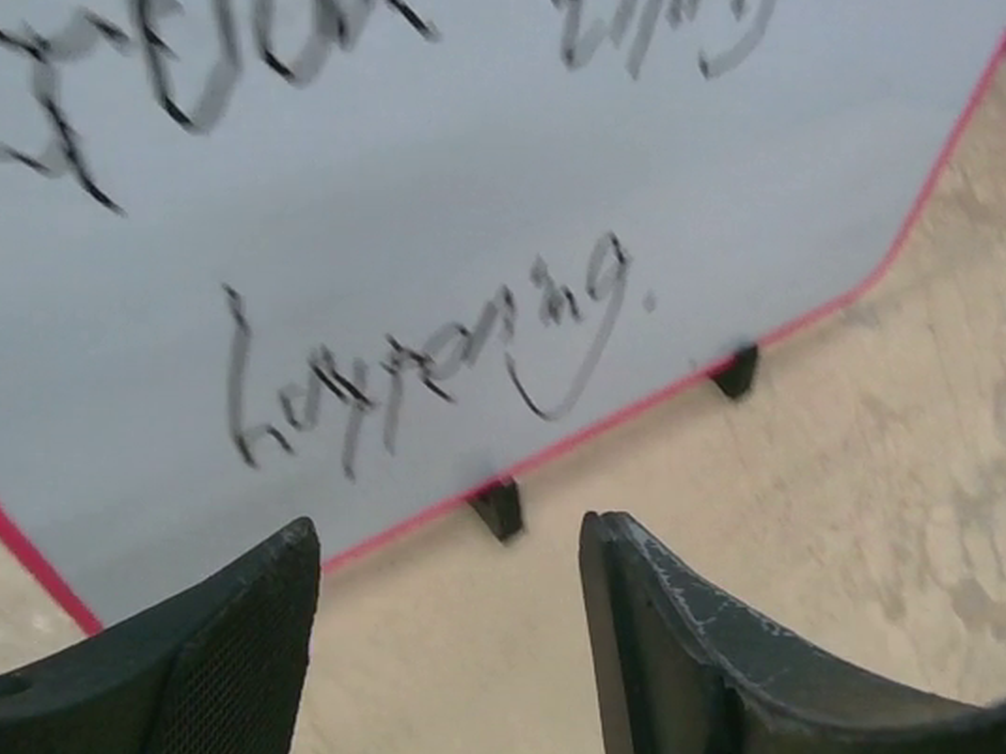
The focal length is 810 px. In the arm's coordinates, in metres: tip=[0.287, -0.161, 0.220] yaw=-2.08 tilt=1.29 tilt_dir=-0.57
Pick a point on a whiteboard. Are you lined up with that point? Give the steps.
Whiteboard: at (264, 217)
Going straight down, the gripper lands at: (373, 664)
Error right in the image ≈ -0.048 m
Error up in the image ≈ 0.081 m
Image right, in the arm's axes = (cos(yaw), sin(yaw)) = (cos(-2.08), sin(-2.08)) = (-0.487, -0.873)
Image up, in the arm's axes = (-sin(yaw), cos(yaw)) = (0.873, -0.487)
Move = error right × image right + error up × image up = -0.048 × (-0.487, -0.873) + 0.081 × (0.873, -0.487) = (0.094, 0.002) m
Target = tip + move = (0.287, -0.161) + (0.094, 0.002) = (0.381, -0.159) m
Distance to move = √(0.094² + 0.002²) = 0.094 m
Lined up (within 0.02 m)? 0.094 ≥ 0.02, so no
